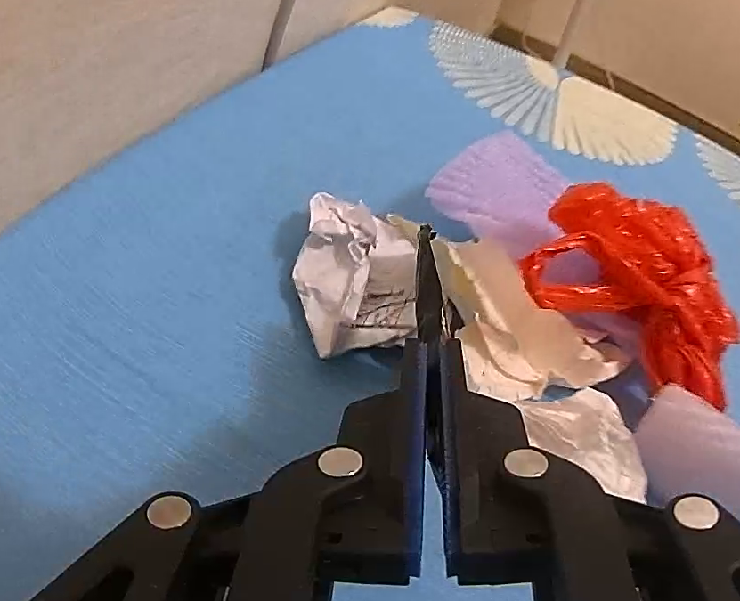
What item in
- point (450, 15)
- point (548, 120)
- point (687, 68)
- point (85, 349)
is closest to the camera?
point (85, 349)

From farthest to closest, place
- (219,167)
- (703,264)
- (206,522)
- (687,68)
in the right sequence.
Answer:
1. (687,68)
2. (219,167)
3. (703,264)
4. (206,522)

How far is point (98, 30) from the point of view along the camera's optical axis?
19.9 centimetres

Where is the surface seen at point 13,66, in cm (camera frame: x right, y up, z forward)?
(-14.2, 8.3, 16.6)

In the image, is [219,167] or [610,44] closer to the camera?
[219,167]

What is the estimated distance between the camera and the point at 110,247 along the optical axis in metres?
0.226

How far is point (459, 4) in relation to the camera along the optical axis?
2.767 feet

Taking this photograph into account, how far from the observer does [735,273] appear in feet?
1.086

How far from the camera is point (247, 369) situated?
0.689 feet

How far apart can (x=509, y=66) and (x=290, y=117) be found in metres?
0.263

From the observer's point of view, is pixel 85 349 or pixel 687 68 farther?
pixel 687 68

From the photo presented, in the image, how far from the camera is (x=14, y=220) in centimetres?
21.1

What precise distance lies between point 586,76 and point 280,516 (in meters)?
1.508

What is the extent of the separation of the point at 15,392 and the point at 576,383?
22.6cm

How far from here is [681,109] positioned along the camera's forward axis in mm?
1316

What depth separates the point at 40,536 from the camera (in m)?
0.144

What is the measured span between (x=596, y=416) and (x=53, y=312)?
213mm

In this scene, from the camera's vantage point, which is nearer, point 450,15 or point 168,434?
point 168,434

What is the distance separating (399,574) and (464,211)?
0.200 meters

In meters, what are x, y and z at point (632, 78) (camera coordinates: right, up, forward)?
(0.729, 0.607, 1.315)

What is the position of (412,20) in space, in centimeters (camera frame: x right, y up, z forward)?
(3.9, 28.4, 50.7)

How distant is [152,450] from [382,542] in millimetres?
133

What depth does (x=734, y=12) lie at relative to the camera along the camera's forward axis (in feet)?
3.511
